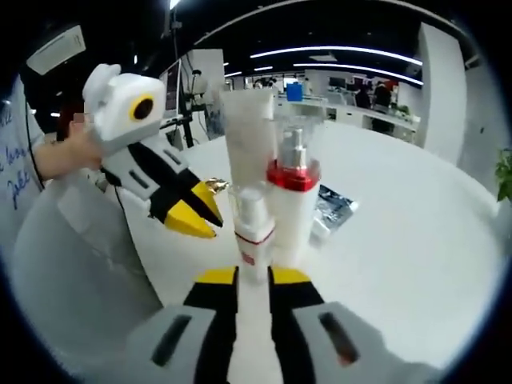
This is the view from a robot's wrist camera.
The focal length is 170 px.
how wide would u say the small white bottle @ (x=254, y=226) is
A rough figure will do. 0.03 meters
